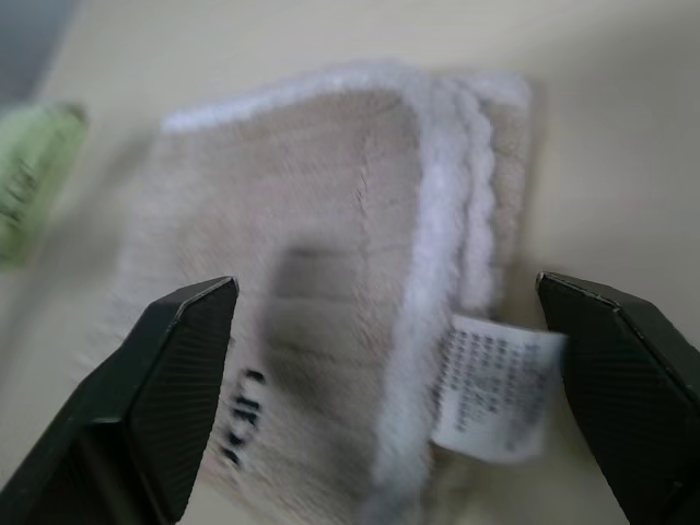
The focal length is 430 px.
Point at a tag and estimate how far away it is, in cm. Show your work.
Pixel: (498, 383)
Opposite edges: (483, 461), (508, 325)
Size in the image = sqrt((508 - 483)^2 + (461 - 325)^2) = 138 px
Actual size: about 2.7 cm
Depth = focal length * actual size / size in the image = 430 * 2.7 / 138 = 8.4 cm
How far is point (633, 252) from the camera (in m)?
0.088
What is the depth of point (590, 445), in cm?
7.5
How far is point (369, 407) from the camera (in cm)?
9.8
